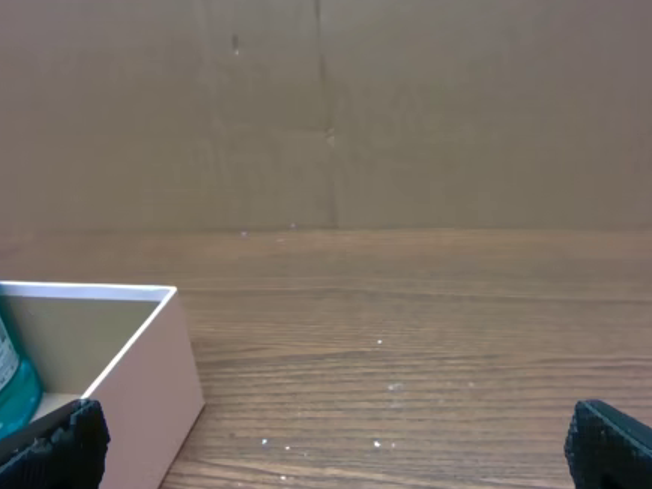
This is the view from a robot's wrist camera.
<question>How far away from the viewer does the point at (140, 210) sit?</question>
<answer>approx. 67 cm</answer>
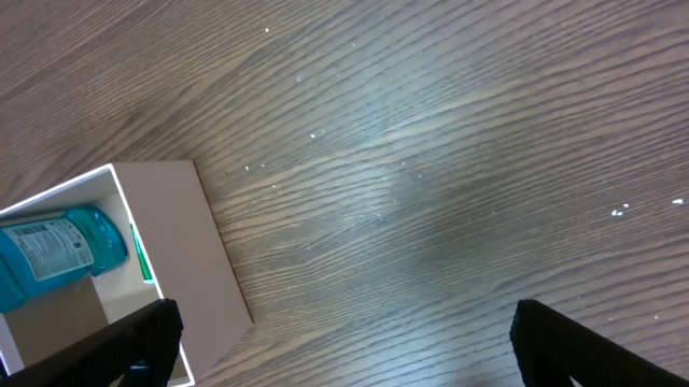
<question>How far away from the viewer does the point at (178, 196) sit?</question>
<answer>approx. 32 cm</answer>
